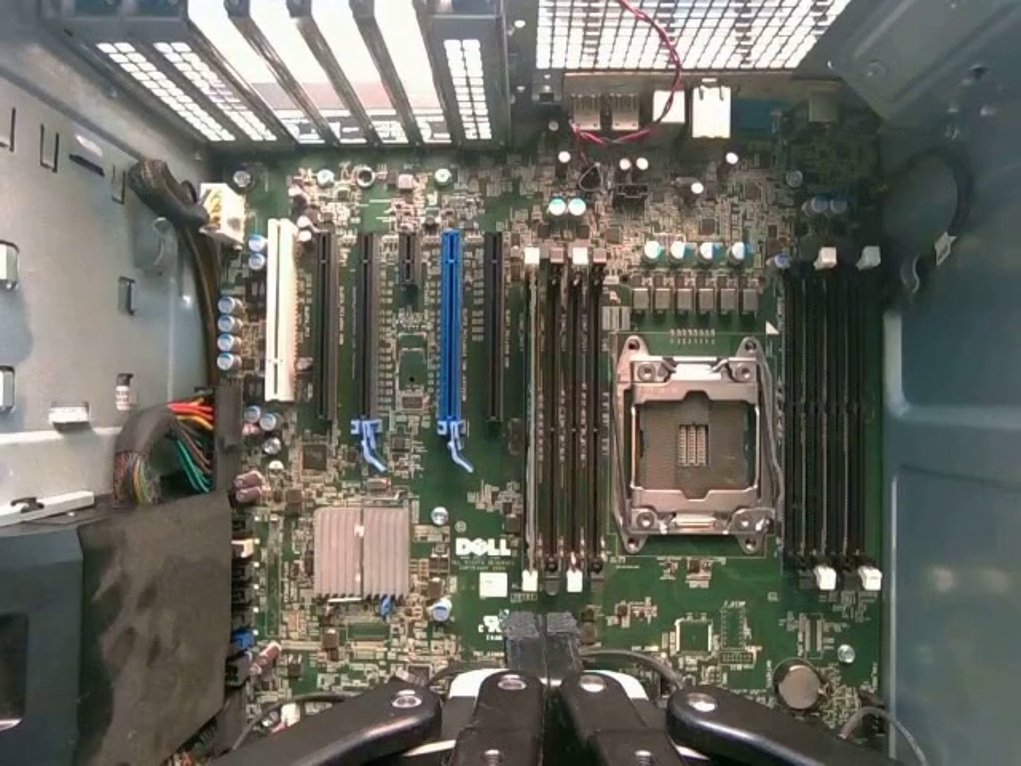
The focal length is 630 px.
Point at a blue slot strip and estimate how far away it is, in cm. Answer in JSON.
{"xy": [449, 407], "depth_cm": 30.1}
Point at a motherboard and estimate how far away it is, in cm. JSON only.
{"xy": [559, 375], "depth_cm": 30.5}
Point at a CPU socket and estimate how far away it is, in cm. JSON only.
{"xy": [696, 469], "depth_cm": 30.2}
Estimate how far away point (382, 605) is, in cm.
30.0
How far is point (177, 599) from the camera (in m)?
0.242
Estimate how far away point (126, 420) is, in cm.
25.1
